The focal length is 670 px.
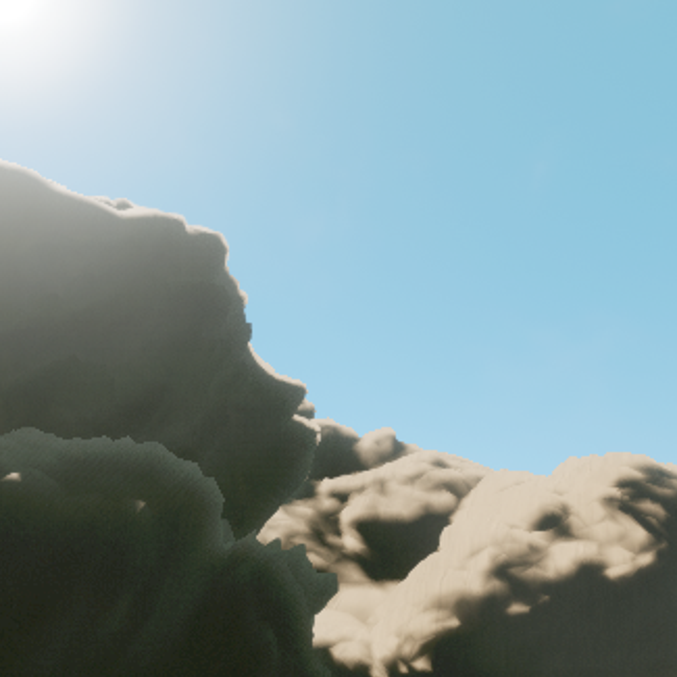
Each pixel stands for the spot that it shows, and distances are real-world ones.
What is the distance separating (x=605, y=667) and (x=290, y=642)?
65121 millimetres

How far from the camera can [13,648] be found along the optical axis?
12182 millimetres

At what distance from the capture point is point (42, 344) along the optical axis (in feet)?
97.5

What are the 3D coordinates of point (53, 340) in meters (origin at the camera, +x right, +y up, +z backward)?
(-13.39, -0.02, -30.07)

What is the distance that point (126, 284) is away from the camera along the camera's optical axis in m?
34.0

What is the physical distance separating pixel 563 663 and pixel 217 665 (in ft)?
222

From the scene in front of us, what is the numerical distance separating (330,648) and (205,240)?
49419 mm

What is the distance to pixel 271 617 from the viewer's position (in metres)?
18.0

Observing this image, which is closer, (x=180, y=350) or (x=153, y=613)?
(x=153, y=613)

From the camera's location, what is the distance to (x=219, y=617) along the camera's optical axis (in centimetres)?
1590

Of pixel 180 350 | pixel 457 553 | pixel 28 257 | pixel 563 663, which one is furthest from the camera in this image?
pixel 457 553

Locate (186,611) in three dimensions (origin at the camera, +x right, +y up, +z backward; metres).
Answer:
(-3.71, -6.27, -16.63)

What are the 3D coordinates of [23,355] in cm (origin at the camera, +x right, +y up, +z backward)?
(-1432, -69, -2914)

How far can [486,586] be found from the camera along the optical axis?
77.4 meters

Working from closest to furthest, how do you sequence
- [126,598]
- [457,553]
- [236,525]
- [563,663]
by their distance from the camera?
1. [126,598]
2. [236,525]
3. [563,663]
4. [457,553]

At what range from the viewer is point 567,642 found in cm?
7365

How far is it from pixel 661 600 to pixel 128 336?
63747mm

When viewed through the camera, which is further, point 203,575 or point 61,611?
point 203,575

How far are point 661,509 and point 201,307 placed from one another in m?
64.7

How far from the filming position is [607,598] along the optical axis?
7477 cm

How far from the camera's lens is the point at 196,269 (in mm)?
42091

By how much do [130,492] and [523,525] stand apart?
74817 millimetres

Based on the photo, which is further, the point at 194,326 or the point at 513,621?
the point at 513,621
